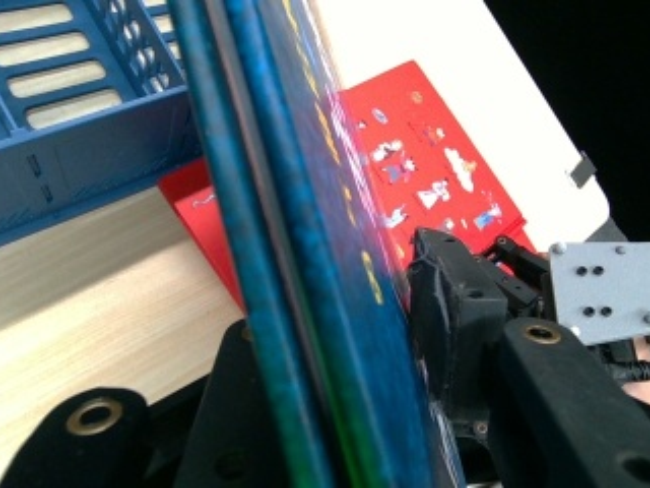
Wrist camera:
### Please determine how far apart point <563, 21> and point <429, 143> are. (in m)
0.565

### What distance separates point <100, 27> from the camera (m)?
0.311

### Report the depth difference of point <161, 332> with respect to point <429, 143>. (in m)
-0.079

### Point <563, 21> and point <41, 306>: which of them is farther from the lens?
point <563, 21>

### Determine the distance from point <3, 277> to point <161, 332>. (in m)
0.093

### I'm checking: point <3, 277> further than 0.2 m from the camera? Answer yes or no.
Yes

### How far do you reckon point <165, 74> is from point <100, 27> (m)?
0.100

